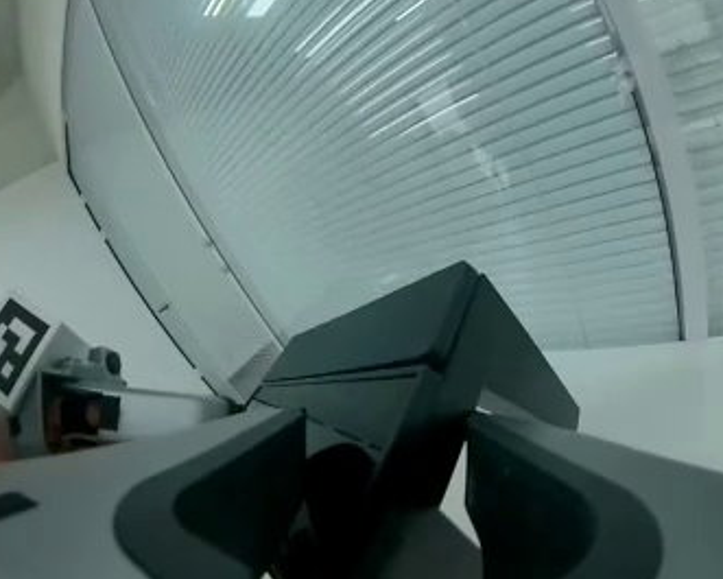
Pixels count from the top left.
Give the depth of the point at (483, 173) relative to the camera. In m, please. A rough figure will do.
0.42 m

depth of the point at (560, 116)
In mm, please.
321 mm

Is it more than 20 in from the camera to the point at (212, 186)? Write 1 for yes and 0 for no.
1

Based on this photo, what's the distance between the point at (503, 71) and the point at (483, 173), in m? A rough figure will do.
0.14 m

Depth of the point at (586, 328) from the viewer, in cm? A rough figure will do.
46 cm

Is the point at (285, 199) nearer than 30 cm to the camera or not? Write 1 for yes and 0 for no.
0

